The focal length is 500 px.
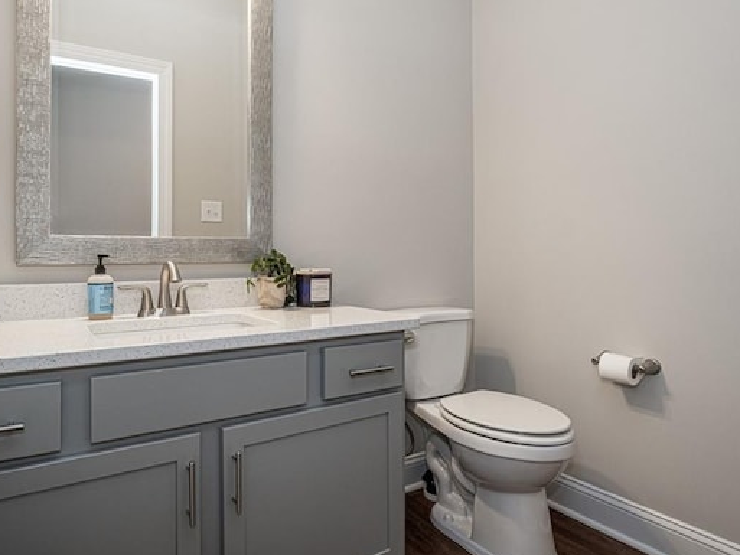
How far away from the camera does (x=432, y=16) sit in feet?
7.24

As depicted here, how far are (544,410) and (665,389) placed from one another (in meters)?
0.39

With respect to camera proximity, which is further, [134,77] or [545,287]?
[545,287]

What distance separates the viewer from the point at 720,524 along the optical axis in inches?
61.7

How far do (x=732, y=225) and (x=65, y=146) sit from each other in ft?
6.54

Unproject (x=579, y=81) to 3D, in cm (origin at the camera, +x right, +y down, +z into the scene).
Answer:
(80, -75, 192)

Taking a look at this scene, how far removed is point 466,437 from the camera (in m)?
1.61

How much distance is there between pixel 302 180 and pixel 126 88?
2.15 feet

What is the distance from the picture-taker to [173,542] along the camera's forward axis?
3.55ft

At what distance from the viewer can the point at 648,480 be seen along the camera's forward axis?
1.74 meters

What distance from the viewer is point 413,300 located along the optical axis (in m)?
2.18

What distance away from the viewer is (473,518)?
1.74 m

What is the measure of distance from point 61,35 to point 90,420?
1.13 meters

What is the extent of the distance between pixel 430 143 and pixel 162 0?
1182 mm

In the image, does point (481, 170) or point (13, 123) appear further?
point (481, 170)

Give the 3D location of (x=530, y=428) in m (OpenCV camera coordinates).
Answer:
(0.49, 0.46, 1.55)

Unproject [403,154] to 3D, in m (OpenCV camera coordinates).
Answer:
(0.14, -0.53, 2.14)

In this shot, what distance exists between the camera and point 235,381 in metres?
1.15

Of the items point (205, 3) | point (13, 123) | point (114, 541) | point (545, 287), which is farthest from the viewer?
point (545, 287)

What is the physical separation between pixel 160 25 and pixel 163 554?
5.02 feet

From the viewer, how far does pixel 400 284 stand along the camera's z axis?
2138 mm

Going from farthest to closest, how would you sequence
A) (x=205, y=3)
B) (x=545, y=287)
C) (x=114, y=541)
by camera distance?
(x=545, y=287)
(x=205, y=3)
(x=114, y=541)
